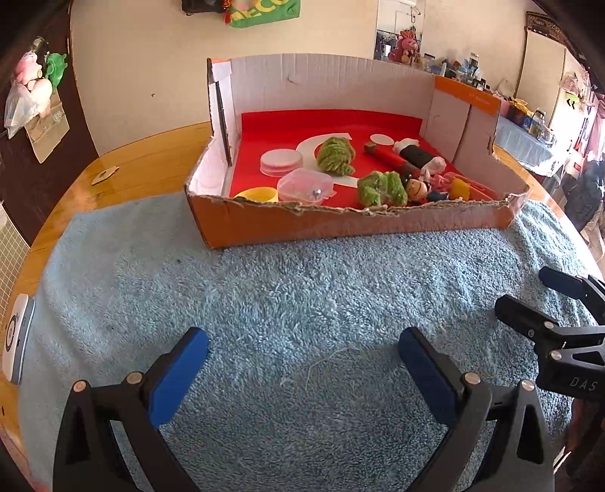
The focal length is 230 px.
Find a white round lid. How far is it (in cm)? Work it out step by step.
Pixel: (280, 161)
Edges: (259, 162), (303, 162)
Size in the image = 303 - 259 = 44 px
Actual size ≈ 3.8 cm
Distance = focal length × actual size / size in the image = 230 × 3.8 / 44 = 19.9 cm
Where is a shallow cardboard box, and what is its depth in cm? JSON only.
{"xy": [355, 223], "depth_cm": 12.7}
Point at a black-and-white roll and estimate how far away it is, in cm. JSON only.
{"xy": [418, 155], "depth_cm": 20.2}
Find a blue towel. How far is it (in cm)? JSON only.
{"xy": [302, 302], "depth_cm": 12.5}
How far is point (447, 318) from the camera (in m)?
0.12
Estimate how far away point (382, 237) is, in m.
0.15
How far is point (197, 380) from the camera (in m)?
0.10
